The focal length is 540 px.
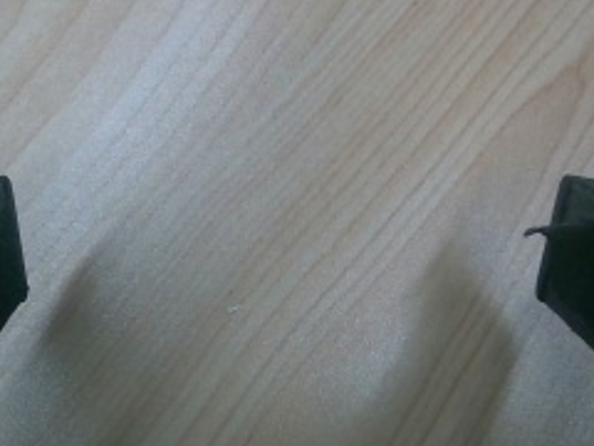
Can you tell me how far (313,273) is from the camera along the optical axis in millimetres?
108

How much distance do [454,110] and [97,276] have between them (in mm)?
84

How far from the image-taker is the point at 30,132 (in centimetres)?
11.1

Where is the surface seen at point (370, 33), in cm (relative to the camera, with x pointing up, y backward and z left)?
(4.4, -12.6, -1.7)

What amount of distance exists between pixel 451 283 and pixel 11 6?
118 mm

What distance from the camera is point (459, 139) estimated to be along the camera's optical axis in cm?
12.0

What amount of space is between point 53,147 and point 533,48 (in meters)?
0.111

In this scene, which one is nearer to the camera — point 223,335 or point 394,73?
point 223,335

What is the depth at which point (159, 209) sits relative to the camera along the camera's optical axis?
0.356ft

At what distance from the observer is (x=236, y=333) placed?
103 mm

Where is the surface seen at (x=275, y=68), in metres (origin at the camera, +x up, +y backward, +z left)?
(0.035, -0.121, 0.005)

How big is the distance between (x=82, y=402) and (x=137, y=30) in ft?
0.268

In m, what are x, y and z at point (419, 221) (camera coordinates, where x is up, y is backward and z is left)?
(0.000, -0.114, -0.025)

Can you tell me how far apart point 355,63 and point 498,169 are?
39 mm

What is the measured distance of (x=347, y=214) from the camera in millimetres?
113

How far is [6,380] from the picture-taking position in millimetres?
96

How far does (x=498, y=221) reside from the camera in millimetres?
115

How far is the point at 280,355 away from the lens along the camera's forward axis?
0.337 ft

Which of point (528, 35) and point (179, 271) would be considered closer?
point (179, 271)

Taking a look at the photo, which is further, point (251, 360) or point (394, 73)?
point (394, 73)

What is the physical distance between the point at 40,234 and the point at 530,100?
11.0cm
